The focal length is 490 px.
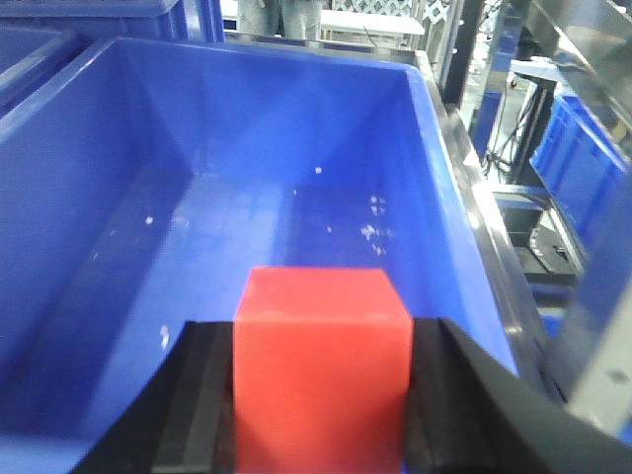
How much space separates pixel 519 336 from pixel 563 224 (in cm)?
62.8

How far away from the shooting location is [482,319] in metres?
0.265

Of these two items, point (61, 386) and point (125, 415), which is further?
point (61, 386)

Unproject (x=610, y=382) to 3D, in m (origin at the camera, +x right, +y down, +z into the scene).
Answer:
(0.220, 0.120, 0.368)

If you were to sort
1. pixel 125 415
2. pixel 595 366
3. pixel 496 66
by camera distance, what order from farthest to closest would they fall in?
pixel 496 66 > pixel 595 366 > pixel 125 415

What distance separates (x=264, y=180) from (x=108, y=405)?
335 millimetres

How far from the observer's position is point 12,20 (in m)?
0.555

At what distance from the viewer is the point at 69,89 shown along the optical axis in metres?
0.453

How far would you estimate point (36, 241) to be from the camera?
415 mm

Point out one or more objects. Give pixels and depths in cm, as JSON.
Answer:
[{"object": "bright red matte cube", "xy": [322, 364], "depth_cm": 9.2}]

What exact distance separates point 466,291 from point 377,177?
0.353 metres

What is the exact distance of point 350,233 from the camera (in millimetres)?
574

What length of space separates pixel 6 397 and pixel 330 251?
322 mm

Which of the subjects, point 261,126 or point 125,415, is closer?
point 125,415

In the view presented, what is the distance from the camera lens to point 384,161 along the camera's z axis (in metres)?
0.589

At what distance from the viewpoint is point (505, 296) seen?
0.485 meters

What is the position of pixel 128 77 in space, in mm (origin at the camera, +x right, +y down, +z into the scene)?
(-216, -166, 567)

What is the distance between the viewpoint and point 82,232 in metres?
0.494
